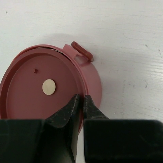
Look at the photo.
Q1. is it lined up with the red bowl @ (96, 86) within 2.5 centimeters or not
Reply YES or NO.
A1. NO

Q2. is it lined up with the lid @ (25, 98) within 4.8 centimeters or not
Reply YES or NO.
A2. NO

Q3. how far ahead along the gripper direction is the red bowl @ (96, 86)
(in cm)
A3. 4.3

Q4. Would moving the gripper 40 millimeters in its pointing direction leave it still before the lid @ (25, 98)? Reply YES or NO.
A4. NO

